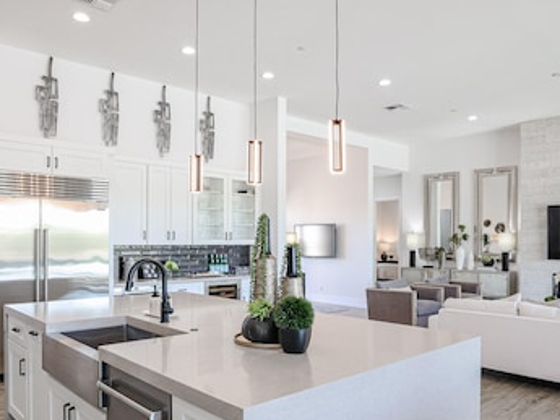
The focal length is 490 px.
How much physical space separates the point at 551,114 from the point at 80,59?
274 inches

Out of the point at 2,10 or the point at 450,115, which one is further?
the point at 450,115

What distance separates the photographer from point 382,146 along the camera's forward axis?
9980 mm

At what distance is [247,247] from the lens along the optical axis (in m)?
7.38

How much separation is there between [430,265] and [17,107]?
7.64 metres

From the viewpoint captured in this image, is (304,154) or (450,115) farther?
(304,154)

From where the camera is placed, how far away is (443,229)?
32.1ft

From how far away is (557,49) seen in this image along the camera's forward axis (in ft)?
17.3

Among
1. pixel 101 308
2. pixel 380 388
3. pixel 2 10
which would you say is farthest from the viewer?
pixel 2 10

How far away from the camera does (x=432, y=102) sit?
24.1 feet

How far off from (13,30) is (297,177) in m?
6.88

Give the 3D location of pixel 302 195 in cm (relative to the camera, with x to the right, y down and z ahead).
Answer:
(52, -29, 1089)

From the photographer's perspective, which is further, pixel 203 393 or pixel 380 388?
pixel 380 388

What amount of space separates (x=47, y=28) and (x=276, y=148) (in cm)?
316

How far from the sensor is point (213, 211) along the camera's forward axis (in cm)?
690

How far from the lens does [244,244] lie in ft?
23.9

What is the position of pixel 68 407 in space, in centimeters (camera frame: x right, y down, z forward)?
(-105, 99, 238)

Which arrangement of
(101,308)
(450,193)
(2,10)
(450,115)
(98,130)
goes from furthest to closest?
(450,193), (450,115), (98,130), (2,10), (101,308)

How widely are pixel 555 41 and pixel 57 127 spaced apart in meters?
5.36

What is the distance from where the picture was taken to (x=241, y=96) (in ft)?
23.2

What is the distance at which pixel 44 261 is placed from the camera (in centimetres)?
486

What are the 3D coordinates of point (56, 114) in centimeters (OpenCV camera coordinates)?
(-246, -103, 555)

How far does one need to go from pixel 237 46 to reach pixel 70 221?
2504mm
